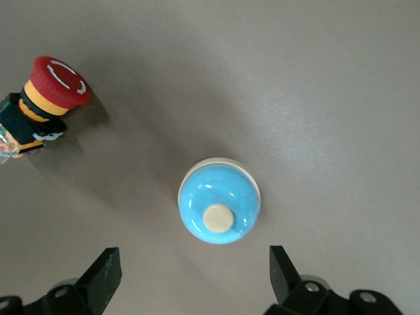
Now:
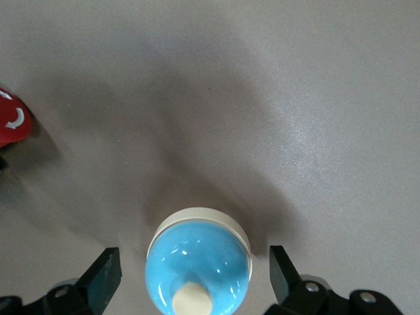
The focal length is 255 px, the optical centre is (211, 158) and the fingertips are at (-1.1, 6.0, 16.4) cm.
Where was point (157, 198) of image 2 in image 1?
[183, 153]
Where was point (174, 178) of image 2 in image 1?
[196, 135]
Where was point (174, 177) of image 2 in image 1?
[197, 135]
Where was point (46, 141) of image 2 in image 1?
[99, 108]
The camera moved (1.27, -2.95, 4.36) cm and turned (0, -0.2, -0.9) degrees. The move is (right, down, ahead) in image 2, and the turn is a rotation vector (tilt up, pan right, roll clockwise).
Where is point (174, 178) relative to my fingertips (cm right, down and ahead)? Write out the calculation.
Match in image 1: (196, 135)
Lens distortion: small
Corrected for the turn = (196, 135) rotated by (0, 0.2, 0.9) degrees = (197, 135)
Disparity in y = 135 - 178 = -43 px
Pixels from centre = 135 - 158 = -23 px
Depth = (focal length * move down - pixels from centre * move ahead) / disparity = (255 * (-2.95) - (-23) * 4.36) / (-43) = (-752.25 - (-100.28)) / (-43) = -651.97 / (-43) = 15.2 cm
Right of the camera = (x - centre x) * depth / focal length = (174 - 211) * 15.2 / 255 = -2.2 cm
Down from the camera = (y - centre y) * depth / focal length = (178 - 158) * 15.2 / 255 = 1.2 cm
From the fingertips = (right, down, depth) - fingertips = (-2.2, 1.2, 15.2) - (-1.1, 6.0, 16.4) = (-1.1, -4.8, -1.2) cm
If I closed now, would that point be between the fingertips? no
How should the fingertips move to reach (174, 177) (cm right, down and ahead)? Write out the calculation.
Match in image 1: (197, 135)
Lens distortion: small
Corrected for the turn = (197, 135) rotated by (0, 0.2, 0.9) degrees = (198, 135)
Disparity in y = 135 - 177 = -42 px
Pixels from centre = 135 - 158 = -23 px
Depth = (focal length * move down - pixels from centre * move ahead) / disparity = (255 * (-2.95) - (-23) * 4.36) / (-42) = (-752.25 - (-100.28)) / (-42) = -651.97 / (-42) = 15.5 cm
Right of the camera = (x - centre x) * depth / focal length = (174 - 211) * 15.5 / 255 = -2.2 cm
Down from the camera = (y - centre y) * depth / focal length = (177 - 158) * 15.5 / 255 = 1.2 cm
From the fingertips = (right, down, depth) - fingertips = (-2.2, 1.2, 15.5) - (-1.1, 6.0, 16.4) = (-1.1, -4.8, -0.9) cm
If I closed now, would that point be between the fingertips? no
